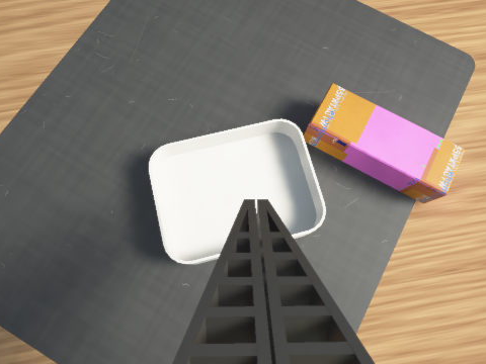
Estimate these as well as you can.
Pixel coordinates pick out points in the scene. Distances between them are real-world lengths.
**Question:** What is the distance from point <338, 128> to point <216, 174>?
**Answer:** 8.4 centimetres.

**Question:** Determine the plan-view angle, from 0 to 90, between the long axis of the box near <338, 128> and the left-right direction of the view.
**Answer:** 29°.

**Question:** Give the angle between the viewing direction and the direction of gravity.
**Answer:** 15°.

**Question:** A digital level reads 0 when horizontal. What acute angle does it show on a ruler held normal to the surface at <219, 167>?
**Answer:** 90°.

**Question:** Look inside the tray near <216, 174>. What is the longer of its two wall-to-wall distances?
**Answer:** 9.6 centimetres.

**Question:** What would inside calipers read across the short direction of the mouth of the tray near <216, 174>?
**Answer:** 7.3 centimetres.

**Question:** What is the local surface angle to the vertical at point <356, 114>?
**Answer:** 90°.

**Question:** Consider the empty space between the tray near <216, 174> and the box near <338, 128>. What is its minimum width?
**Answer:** 0.4 centimetres.

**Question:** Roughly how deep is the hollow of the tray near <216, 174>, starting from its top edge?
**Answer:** 1.9 centimetres.

